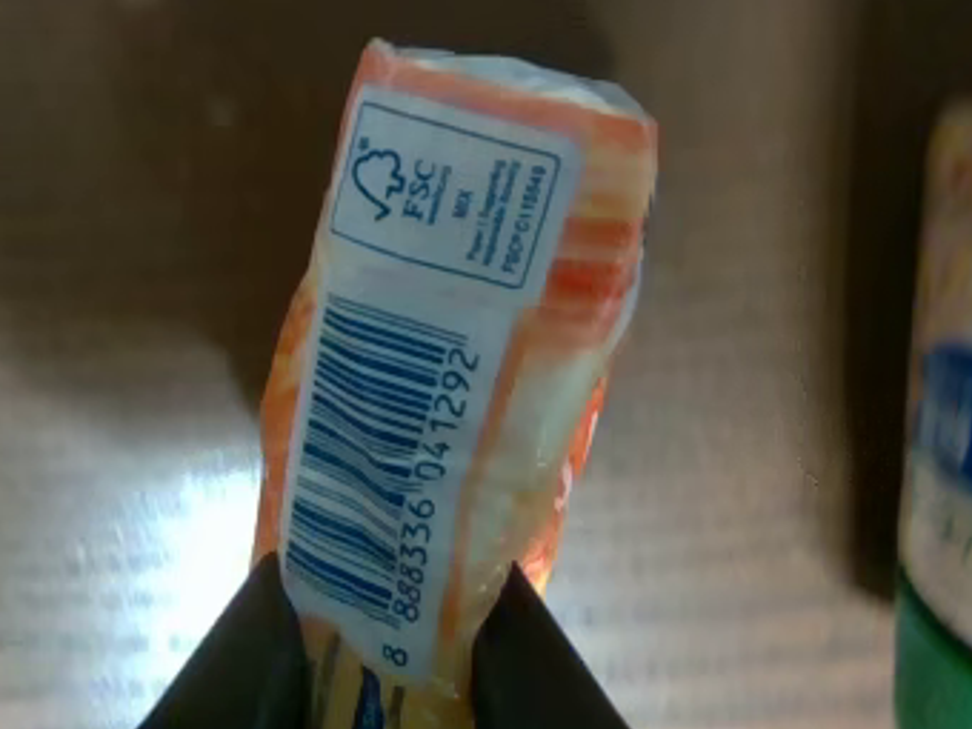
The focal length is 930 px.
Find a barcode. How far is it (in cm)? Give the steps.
Location: (378, 364)
Edges: (332, 600), (396, 315)
Apparent size = √((396 - 332)² + (600 - 315)²) = 292 px
True size ≈ 2.5 cm
Depth = focal length × true size / apparent size = 930 × 2.5 / 292 = 8.0 cm
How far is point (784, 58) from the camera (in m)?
0.120
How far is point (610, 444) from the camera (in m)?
0.129
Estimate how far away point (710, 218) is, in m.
0.123
